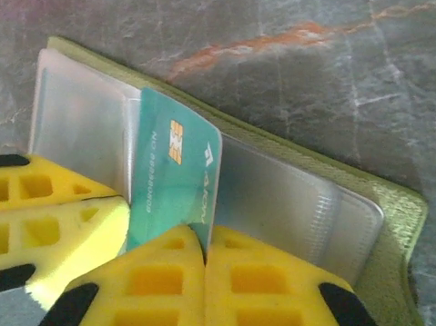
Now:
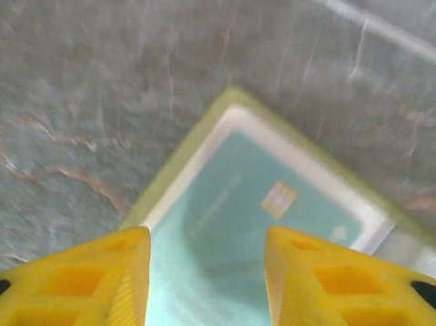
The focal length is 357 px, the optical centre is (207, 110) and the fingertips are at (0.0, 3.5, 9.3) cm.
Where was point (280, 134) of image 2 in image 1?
[72, 58]
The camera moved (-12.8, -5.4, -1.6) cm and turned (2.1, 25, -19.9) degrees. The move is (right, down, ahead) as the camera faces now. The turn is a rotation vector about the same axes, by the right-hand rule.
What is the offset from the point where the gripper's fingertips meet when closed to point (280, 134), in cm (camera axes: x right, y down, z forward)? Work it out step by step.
In image 1: (72, 58)
Lens distortion: small
Corrected for the turn = (72, 58) rotated by (-2.1, -25, 19.9) degrees = (-116, -31)
Disparity in x = -116 − 280 = -396 px
Pixels from centre = -116 − 207 = -323 px
Depth = (focal length × move right − pixels from centre × move ahead) / disparity = (357 × (-12.8) − (-323) × (-1.6)) / (-396) = (-4569.6 − 516.8) / (-396) = -5086.4 / (-396) = 12.8 cm
Right of the camera = (x − centre x) × depth / focal length = (280 − 207) × 12.8 / 357 = 2.6 cm
Down from the camera = (y − centre y) × depth / focal length = (134 − 110) × 12.8 / 357 = 0.9 cm
From the fingertips = (right, down, depth) − fingertips = (2.6, 0.9, 12.8) − (0.0, 3.5, 9.3) = (2.6, -2.6, 3.5) cm
Between the fingers? no
